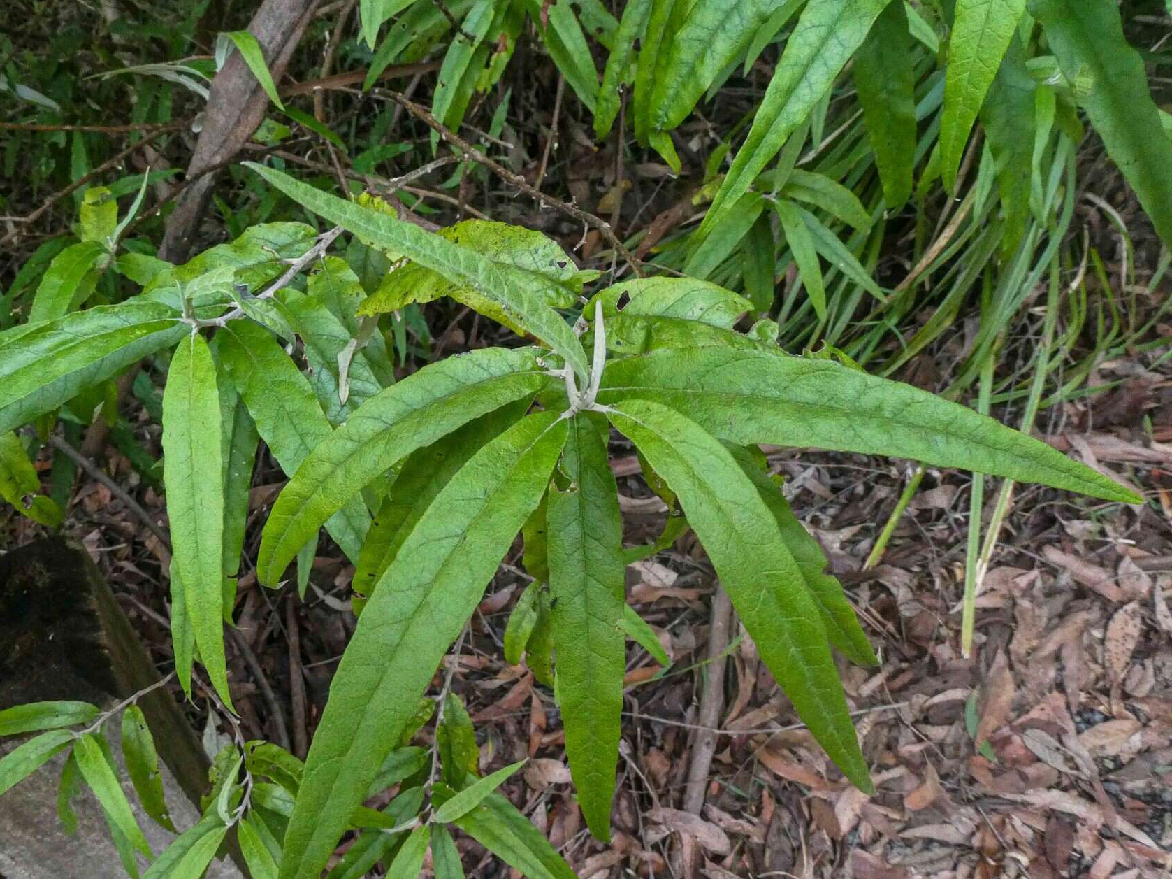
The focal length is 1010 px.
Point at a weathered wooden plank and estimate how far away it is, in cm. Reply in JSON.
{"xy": [45, 665], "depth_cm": 49.3}
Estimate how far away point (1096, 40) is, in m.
0.30
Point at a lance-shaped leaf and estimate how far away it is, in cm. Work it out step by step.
Pixel: (841, 412)
Endpoints: (610, 366), (1138, 498)
Apparent size = √((1138 − 610)² + (498 − 366)²) = 544 px
True size ≈ 15.1 cm
Distance from the camera = focal length × true size / apparent size = 1010 × 15.1 / 544 = 28.0 cm
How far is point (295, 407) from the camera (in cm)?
35.1
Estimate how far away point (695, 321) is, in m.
0.36
